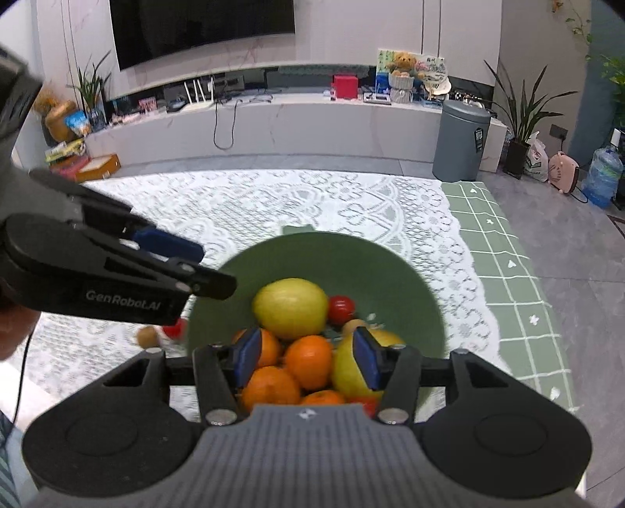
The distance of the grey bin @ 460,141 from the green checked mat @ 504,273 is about 1.10 metres.
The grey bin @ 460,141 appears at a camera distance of 1.15 metres.
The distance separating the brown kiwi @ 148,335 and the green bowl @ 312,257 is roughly 0.19 metres.
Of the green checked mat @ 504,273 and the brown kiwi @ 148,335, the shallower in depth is the brown kiwi.
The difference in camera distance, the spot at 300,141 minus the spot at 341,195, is 1.05 metres.
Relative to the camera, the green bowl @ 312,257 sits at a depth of 0.28 metres.
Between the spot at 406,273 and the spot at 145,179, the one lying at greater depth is the spot at 145,179.
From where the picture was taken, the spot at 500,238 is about 0.39 metres away.
